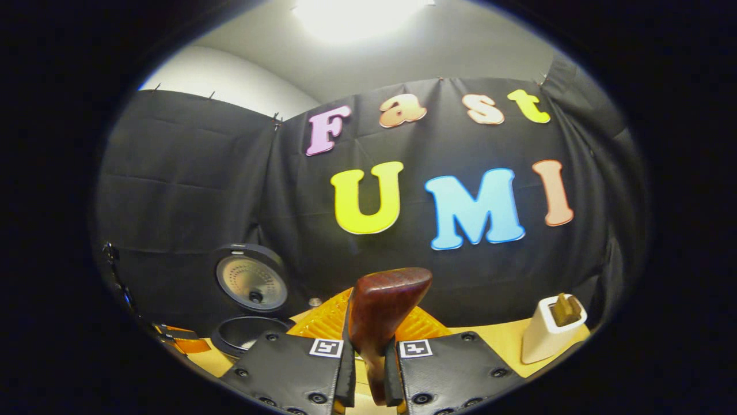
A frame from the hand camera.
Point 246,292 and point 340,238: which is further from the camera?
point 340,238

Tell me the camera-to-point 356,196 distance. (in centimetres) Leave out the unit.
76.6

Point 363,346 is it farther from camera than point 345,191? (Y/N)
N

